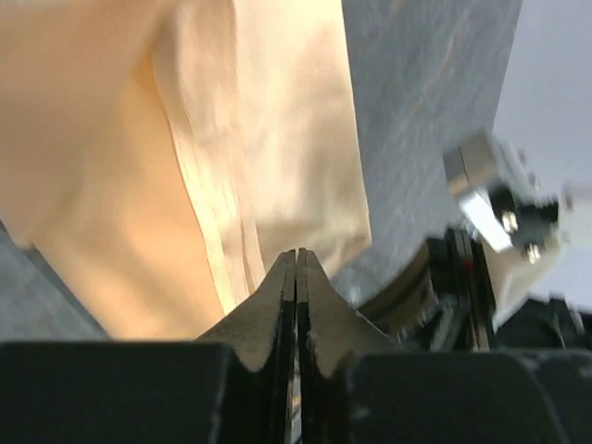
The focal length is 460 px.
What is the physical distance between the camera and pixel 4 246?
143 millimetres

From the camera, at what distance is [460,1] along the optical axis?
34.1 cm

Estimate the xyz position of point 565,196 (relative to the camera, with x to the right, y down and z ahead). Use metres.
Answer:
(0.094, -0.009, 0.158)

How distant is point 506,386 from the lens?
0.032 m

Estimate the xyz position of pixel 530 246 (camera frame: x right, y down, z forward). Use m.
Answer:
(0.093, 0.010, 0.182)

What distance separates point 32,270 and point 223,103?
8.9cm

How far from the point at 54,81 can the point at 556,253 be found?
18.0cm

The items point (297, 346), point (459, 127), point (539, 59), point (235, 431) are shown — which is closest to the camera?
point (235, 431)

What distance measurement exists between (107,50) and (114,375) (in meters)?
0.098

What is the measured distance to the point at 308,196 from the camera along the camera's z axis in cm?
26.8

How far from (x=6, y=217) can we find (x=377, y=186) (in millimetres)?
273

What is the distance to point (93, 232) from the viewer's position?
0.500 ft

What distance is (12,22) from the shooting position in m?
0.094

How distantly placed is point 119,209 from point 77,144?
4.4 cm

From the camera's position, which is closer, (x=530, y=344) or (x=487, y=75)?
(x=530, y=344)

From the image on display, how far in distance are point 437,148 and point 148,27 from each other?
368mm

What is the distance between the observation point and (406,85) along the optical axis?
32.6cm

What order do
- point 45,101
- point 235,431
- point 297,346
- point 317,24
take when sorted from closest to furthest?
point 235,431 → point 297,346 → point 45,101 → point 317,24

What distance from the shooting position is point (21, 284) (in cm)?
15.3

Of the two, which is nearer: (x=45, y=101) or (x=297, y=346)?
(x=297, y=346)

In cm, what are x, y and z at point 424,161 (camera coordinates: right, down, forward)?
(11.9, -5.6, 42.3)

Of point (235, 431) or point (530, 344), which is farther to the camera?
point (530, 344)

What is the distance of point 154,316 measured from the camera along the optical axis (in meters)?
0.191
